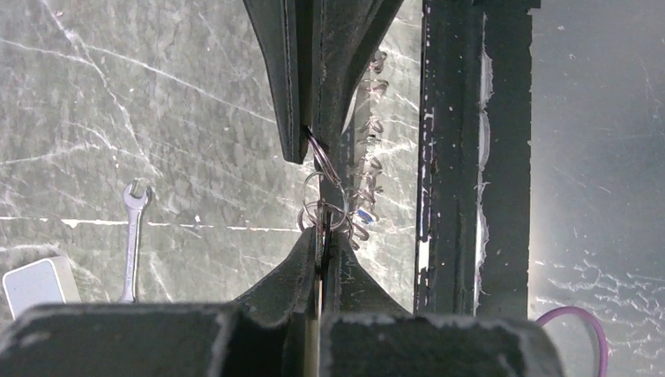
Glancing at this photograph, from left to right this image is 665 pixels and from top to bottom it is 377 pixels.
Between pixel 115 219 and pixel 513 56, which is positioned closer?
pixel 513 56

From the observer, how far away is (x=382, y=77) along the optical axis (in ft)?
1.416

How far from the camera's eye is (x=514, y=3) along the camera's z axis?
1.355 feet

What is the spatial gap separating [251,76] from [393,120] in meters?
0.175

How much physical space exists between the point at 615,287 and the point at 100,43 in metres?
0.660

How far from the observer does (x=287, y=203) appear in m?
0.441

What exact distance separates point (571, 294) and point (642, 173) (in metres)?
0.150

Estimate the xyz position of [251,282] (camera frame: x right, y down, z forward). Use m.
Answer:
(-0.093, 0.109, 0.444)

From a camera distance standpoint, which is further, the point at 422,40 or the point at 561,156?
the point at 422,40

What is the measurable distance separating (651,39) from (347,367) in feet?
1.734

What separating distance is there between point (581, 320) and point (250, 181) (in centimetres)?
39.5

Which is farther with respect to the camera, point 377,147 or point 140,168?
point 140,168

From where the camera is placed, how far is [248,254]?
1.461 ft

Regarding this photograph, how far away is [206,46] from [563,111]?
41.4 centimetres

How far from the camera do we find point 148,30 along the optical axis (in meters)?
0.472

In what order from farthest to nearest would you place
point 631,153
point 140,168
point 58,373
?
point 140,168, point 631,153, point 58,373

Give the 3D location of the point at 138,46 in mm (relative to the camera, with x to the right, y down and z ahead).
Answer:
(-238, -174, 473)

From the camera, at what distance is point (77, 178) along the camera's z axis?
1.563ft

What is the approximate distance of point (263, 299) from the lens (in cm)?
8.2

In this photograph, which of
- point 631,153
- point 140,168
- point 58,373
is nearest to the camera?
point 58,373

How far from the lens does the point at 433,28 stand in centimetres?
42.6

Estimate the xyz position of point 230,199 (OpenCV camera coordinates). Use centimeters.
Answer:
(-11.9, 1.3, 45.0)

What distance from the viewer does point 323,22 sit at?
9.8cm
